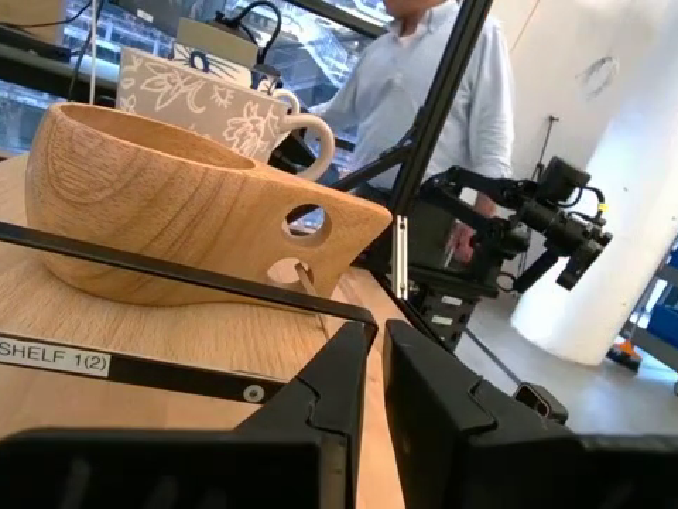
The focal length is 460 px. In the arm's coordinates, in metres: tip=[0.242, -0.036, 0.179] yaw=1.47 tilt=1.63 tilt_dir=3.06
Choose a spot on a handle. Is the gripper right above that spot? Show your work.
Handle: at (300, 120)
Where the gripper would land: (308, 498)
Offset right in the picture ≈ -0.048 m
Offset up in the picture ≈ 0.221 m
Picture right, in the arm's axes = (cos(yaw), sin(yaw)) = (cos(1.47), sin(1.47)) = (0.101, 0.995)
Picture up, in the arm's axes = (-sin(yaw), cos(yaw)) = (-0.995, 0.101)
Move = offset right × picture right + offset up × picture up = -0.048 × (0.101, 0.995) + 0.221 × (-0.995, 0.101) = (-0.225, -0.025) m
Target = tip + move = (0.242, -0.036) + (-0.225, -0.025) = (0.017, -0.061) m
Length of the move = √((-0.225)² + (-0.025)²) = 0.226 m
Lined up (within 0.02 m)? 0.226 ≥ 0.02, so no
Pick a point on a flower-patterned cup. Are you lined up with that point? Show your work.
Flower-patterned cup: at (167, 92)
Where the gripper would land: (308, 498)
Offset right in the picture ≈ -0.114 m
Offset up in the picture ≈ 0.155 m
Picture right, in the arm's axes = (cos(yaw), sin(yaw)) = (cos(1.47), sin(1.47)) = (0.101, 0.995)
Picture up, in the arm's axes = (-sin(yaw), cos(yaw)) = (-0.995, 0.101)
Move = offset right × picture right + offset up × picture up = -0.114 × (0.101, 0.995) + 0.155 × (-0.995, 0.101) = (-0.166, -0.098) m
Target = tip + move = (0.242, -0.036) + (-0.166, -0.098) = (0.076, -0.134) m
Length of the move = √((-0.166)² + (-0.098)²) = 0.193 m
Lined up (within 0.02 m)? 0.193 ≥ 0.02, so no
